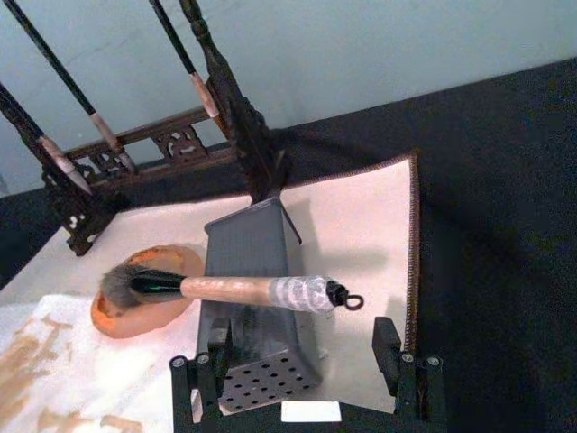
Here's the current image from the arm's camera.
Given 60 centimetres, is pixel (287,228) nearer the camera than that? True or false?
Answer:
True
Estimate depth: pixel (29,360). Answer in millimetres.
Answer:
305
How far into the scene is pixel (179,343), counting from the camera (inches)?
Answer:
10.2
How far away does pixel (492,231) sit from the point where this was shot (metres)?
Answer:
0.225
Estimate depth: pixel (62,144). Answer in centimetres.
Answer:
62.7
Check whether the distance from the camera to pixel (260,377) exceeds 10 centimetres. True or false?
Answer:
True
